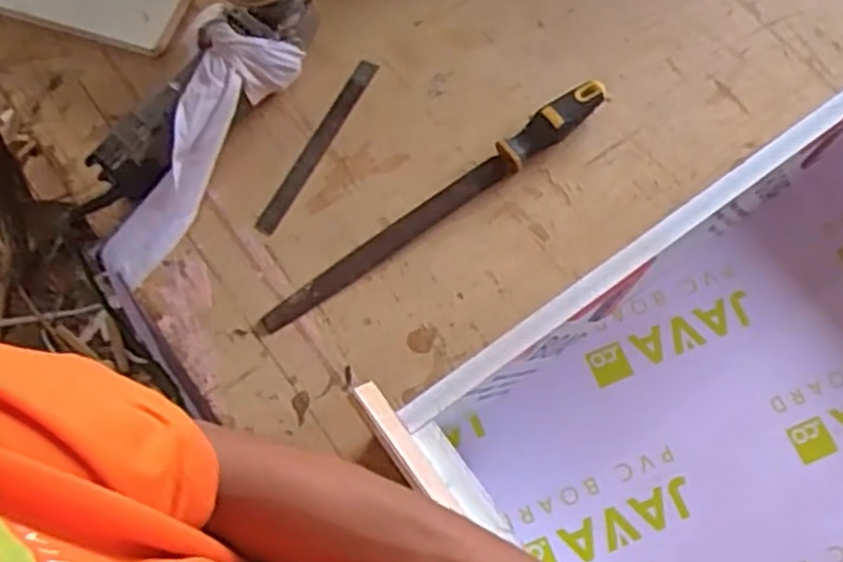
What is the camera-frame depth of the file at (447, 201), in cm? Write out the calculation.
Opposite edges: (269, 333), (603, 86)
True size parallel to the image plane ~ 36.7 cm
Apparent size = sqrt((603 - 269)**2 + (333 - 86)**2) = 415 px
Focal length ~ 770 px
Distance from the camera = focal length * true size / apparent size = 770 * 36.7 / 415 = 68.1 cm
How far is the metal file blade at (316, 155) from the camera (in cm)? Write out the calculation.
Opposite edges: (371, 62), (260, 233)
True size parallel to the image plane ~ 19.1 cm
Apparent size = sqrt((371 - 260)**2 + (233 - 62)**2) = 204 px
Distance from the camera = focal length * true size / apparent size = 770 * 19.1 / 204 = 72.1 cm
